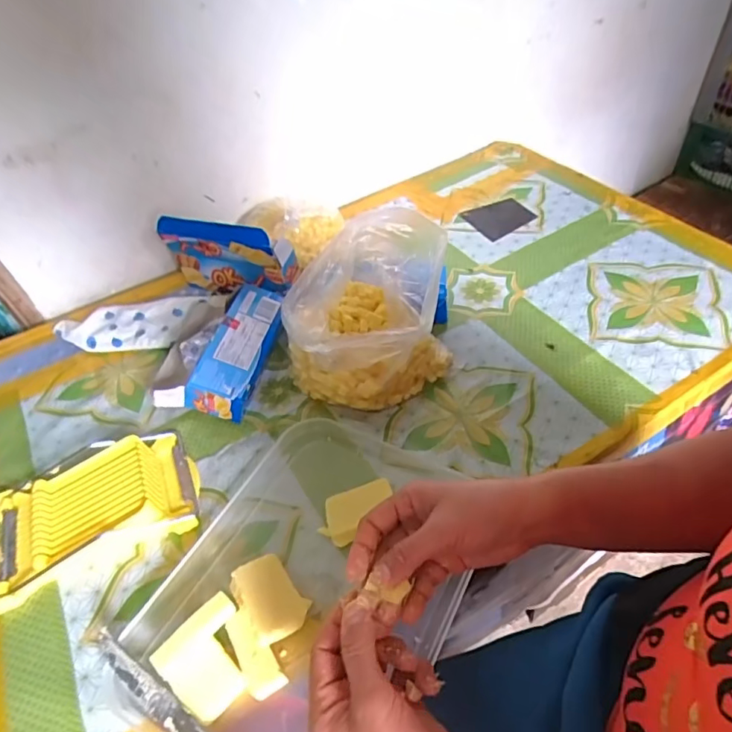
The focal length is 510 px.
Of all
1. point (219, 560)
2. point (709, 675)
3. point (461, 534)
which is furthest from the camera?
point (219, 560)

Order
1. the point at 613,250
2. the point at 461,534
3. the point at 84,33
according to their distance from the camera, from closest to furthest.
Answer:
the point at 461,534, the point at 84,33, the point at 613,250

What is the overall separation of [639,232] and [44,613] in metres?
0.87

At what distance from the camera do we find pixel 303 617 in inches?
17.36

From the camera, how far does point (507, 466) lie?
0.52 m

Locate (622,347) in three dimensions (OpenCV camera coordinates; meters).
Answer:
(0.311, -0.022, 0.608)

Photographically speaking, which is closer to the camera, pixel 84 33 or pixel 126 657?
pixel 126 657

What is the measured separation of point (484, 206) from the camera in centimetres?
86.4

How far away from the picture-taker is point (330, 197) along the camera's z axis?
146.9 cm

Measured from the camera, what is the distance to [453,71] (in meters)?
1.05

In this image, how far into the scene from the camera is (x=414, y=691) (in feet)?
1.10

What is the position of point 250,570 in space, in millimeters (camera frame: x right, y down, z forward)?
(-100, 178, 450)

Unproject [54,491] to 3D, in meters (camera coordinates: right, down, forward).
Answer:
(-0.321, 0.130, 0.540)

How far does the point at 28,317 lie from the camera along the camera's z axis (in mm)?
777

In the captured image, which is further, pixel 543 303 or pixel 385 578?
pixel 543 303

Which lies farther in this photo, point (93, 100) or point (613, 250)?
point (613, 250)

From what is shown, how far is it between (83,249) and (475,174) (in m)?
0.66

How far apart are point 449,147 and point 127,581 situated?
47.85 inches

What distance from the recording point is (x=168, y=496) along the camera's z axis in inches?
21.45

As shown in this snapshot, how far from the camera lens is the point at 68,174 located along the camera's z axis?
2.239 ft

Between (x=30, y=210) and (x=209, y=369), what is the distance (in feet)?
1.14

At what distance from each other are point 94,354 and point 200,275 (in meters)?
0.18

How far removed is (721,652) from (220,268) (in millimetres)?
682
